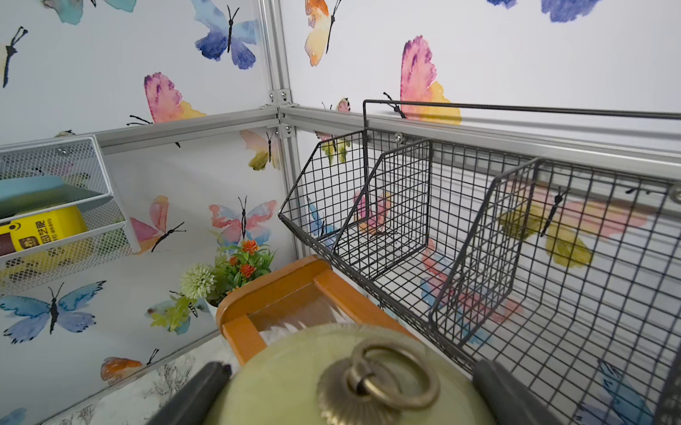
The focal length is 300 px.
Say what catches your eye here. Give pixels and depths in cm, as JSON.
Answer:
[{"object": "pale yellow tea canister", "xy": [287, 407], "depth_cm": 6.7}]

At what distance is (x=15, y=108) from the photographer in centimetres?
42.2

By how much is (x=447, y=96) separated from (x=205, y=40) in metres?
0.44

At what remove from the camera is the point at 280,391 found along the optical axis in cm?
7.1

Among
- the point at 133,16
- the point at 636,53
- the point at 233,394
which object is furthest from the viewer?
the point at 133,16

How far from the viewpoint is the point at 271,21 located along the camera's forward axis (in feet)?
1.80

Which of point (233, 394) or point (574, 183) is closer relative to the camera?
point (233, 394)

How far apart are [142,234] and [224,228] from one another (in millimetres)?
146

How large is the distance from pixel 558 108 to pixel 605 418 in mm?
283

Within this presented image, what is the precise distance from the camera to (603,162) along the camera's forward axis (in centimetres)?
21.0

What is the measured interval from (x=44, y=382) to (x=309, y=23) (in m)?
0.74

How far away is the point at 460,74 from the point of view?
1.016 feet

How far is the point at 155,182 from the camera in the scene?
0.54 metres

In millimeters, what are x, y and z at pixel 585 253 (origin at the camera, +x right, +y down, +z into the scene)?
(223, 35, 265)

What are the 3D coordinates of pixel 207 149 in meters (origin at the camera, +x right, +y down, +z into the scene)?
(-0.254, -0.113, 0.569)

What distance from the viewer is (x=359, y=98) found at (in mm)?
446

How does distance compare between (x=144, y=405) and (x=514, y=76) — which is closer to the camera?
(x=514, y=76)

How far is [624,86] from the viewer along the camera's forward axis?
213mm
